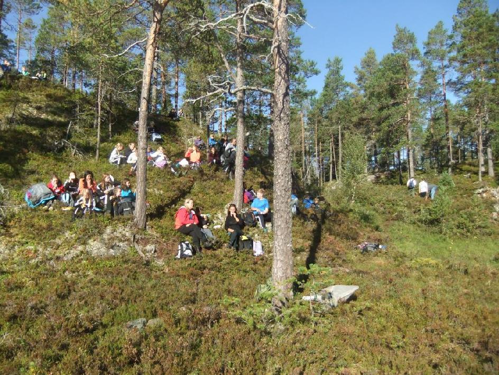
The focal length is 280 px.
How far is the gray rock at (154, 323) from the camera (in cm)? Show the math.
Edges: (146, 324), (163, 321)
Real size: about 33.9 cm
Apparent size = sqrt((163 - 146)^2 + (324 - 321)^2) = 17 px
Distance from the camera = focal length * real size / apparent size = 280 * 33.9 / 17 = 558.4 cm
